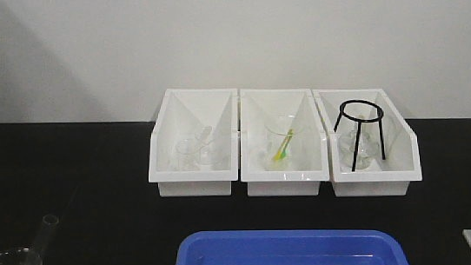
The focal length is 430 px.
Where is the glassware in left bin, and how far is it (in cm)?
(189, 154), 88.4 cm
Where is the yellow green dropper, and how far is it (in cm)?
(281, 155), 85.9 cm
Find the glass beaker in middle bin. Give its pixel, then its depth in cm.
(280, 134), 93.8 cm
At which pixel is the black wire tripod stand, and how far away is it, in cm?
(342, 115), 92.7 cm
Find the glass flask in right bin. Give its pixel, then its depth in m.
(368, 158), 0.864 m
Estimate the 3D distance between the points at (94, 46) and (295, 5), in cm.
44.8
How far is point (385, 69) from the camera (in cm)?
98.0
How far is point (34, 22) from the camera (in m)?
0.917
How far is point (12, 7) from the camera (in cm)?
90.0
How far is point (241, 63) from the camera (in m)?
0.968
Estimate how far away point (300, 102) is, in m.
0.923
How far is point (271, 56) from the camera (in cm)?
96.0
